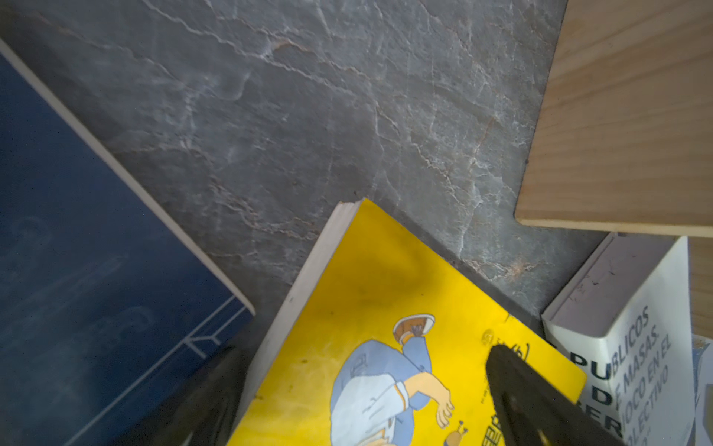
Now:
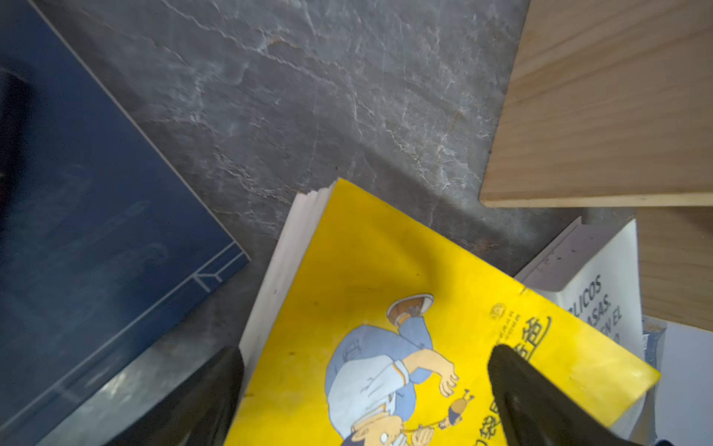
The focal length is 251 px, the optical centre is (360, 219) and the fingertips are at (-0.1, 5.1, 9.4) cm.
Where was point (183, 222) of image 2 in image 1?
[170, 276]
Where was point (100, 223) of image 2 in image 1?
[60, 288]
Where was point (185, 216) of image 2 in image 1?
[172, 269]
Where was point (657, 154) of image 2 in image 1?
out of view
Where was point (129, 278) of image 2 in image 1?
[104, 352]
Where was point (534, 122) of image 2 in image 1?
[585, 128]
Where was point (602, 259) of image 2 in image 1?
[648, 287]
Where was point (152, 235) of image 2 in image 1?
[132, 296]
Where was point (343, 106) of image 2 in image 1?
[362, 119]
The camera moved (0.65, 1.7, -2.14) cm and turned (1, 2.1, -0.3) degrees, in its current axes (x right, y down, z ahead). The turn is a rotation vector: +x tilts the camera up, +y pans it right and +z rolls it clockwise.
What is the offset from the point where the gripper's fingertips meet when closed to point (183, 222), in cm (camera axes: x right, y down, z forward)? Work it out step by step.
Same point in image 1: (170, 276)
Lens distortion: small
With the camera's turn undone = (170, 276) rotated by (-1, -2.1, 0.3) degrees = (154, 281)
Shift in y = 281 - 222 = 59 px
Pixels from centre = 281 - 219 = 62 px
Depth = (focal length * move down - pixels from centre * move ahead) / shift = (251 * 1.7 - 62 * (-2.14)) / 59 = (426.7 - (-132.68)) / 59 = 559.38 / 59 = 9.5 cm
Right of the camera = (x - centre x) * depth / focal length = (183 - 360) * 9.5 / 251 = -6.7 cm
Down from the camera = (y - centre y) * depth / focal length = (222 - 219) * 9.5 / 251 = 0.1 cm
From the fingertips = (right, down, depth) - fingertips = (-6.7, 0.1, 9.5) - (-0.1, 5.1, 9.4) = (-6.6, -5.0, 0.1) cm
Would the fingertips close on that exact spot? no
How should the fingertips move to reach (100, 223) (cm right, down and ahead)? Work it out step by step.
Same point in image 1: (60, 288)
Lens distortion: small
With the camera's turn undone = (60, 288) rotated by (-1, -2.1, 0.3) degrees = (35, 294)
Shift in y = 294 - 223 = 71 px
Pixels from centre = 294 - 219 = 75 px
Depth = (focal length * move down - pixels from centre * move ahead) / shift = (251 * 1.7 - 75 * (-2.14)) / 71 = (426.7 - (-160.5)) / 71 = 587.2 / 71 = 8.3 cm
Right of the camera = (x - centre x) * depth / focal length = (100 - 360) * 8.3 / 251 = -8.6 cm
Down from the camera = (y - centre y) * depth / focal length = (223 - 219) * 8.3 / 251 = 0.1 cm
From the fingertips = (right, down, depth) - fingertips = (-8.6, 0.1, 8.3) - (-0.1, 5.1, 9.4) = (-8.5, -5.0, -1.1) cm
Would the fingertips close on that exact spot? no
